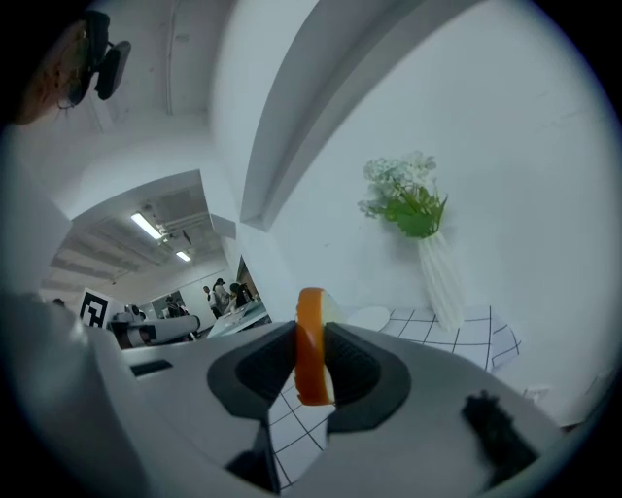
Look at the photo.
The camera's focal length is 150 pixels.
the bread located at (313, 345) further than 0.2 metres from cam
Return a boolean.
False
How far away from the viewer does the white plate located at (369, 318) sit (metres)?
0.428 metres or so.
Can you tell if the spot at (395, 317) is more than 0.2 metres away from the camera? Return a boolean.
True
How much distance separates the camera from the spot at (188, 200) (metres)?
Close to 2.483 metres.
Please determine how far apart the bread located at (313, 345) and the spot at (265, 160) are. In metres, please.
I'd say 0.680 metres.
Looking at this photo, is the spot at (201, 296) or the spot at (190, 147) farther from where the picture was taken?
The spot at (201, 296) is further away.
